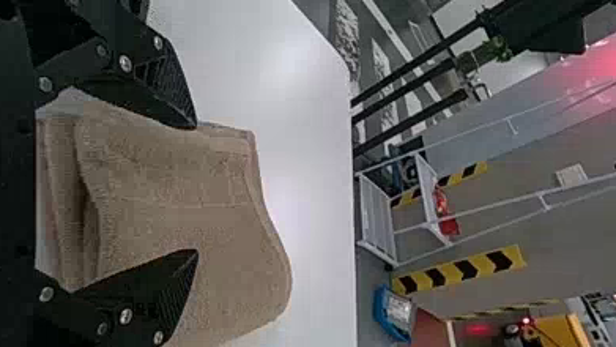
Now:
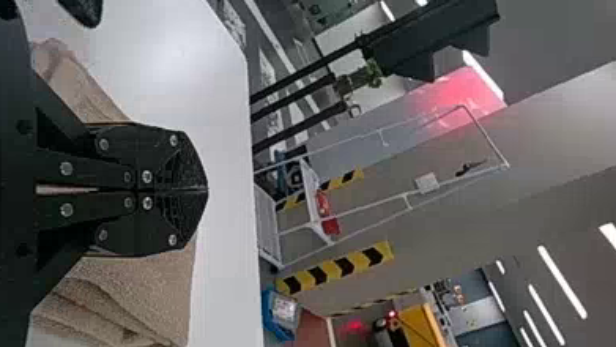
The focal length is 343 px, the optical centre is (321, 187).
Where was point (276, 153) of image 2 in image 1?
[390, 147]
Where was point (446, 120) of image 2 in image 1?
[605, 96]
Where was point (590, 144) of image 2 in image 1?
out of view
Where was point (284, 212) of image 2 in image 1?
[399, 208]
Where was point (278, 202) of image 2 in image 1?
[393, 198]
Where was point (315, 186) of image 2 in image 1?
[433, 182]
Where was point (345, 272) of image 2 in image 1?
[467, 275]
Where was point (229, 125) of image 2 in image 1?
[327, 149]
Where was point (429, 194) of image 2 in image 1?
[573, 191]
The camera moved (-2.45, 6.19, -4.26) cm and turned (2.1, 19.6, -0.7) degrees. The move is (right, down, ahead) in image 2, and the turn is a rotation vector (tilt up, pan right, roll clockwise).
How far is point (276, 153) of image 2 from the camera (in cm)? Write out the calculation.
Match in image 1: (390, 147)
Lens distortion: small
Corrected for the turn = (390, 147) rotated by (-2.1, -19.6, 0.7) degrees = (272, 160)
Parallax in y = 160 - 153 = 7 px, too small to triangulate
Estimated depth ≈ 301.7 cm
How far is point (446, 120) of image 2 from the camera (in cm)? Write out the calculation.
Match in image 1: (605, 96)
Lens distortion: small
Corrected for the turn = (605, 96) rotated by (-2.1, -19.6, 0.7) degrees = (445, 127)
Parallax in y = 127 - 120 = 7 px, too small to triangulate
Estimated depth ≈ 245.2 cm
